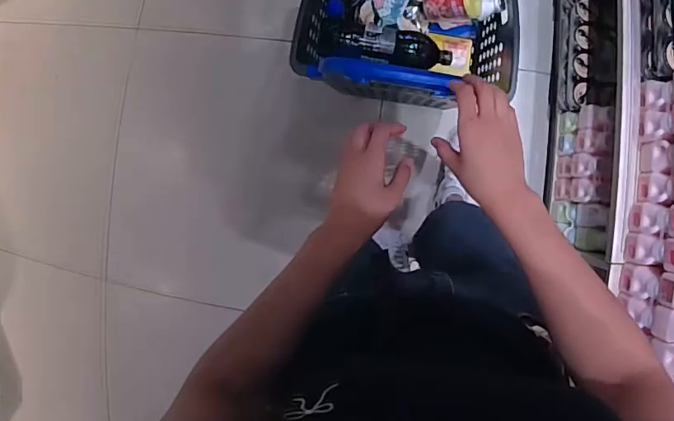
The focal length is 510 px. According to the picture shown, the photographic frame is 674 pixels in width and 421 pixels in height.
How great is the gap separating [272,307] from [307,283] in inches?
1.54

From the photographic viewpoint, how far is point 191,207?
1.46 m

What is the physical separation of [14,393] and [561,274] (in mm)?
1924

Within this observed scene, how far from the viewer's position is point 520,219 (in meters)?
0.46

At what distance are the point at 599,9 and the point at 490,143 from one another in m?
0.92

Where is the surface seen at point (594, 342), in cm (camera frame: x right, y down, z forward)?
(20.4, 11.5, 36.7)

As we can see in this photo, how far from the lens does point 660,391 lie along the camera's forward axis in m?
0.32

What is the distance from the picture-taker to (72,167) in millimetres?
1482

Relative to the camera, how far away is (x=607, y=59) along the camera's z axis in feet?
3.73

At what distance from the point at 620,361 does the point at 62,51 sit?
1716 millimetres

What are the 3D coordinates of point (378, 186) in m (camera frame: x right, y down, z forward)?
(0.042, -0.025, 0.518)

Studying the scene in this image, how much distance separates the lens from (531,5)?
1.37m

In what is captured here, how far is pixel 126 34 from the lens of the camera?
145.8cm

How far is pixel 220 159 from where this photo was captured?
4.779ft

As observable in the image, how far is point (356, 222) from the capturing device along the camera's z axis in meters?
0.50

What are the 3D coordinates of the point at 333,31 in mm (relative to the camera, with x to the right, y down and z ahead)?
(-11, -328, 896)
